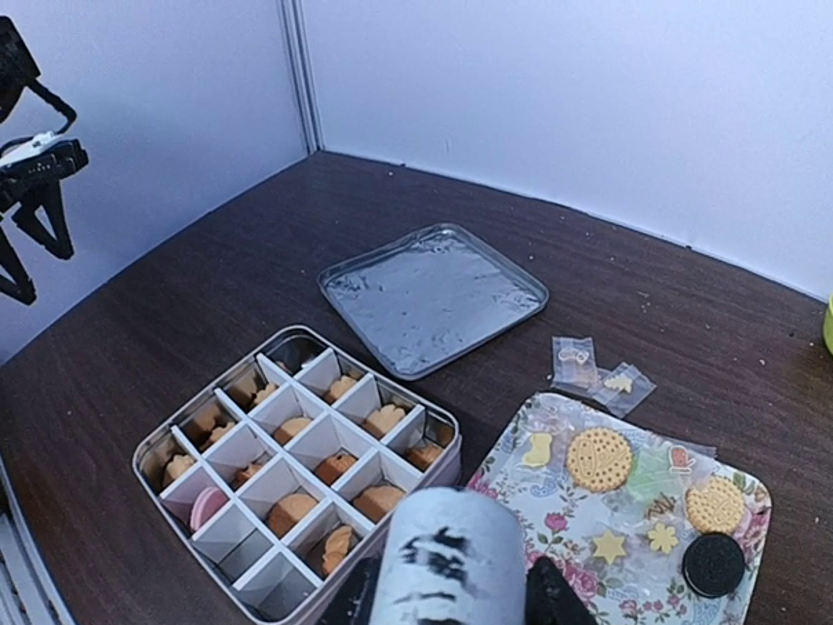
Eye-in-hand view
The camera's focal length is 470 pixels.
Prompt: In image pixel coordinates, with x growing rightward, does the golden cookie at pixel <599, 454> have a smaller x value than the white cylinder at pixel <448, 600>?
Response: no

Prompt: To increase the gap between the golden cookie at pixel <599, 454> and the white cylinder at pixel <448, 600> by moving only the golden cookie at pixel <599, 454>, do I sweep it left or right in the image?
Response: right

Prompt: Swiping the pink cookie at pixel <213, 497> toward the gripper: left or right, from the camera's view?
Response: right

Prompt: Which fits the blank to make this false, farther from or closer to: 'the pink cookie at pixel <213, 497> is ___ the camera than the white cylinder at pixel <448, 600>'?
Response: closer to

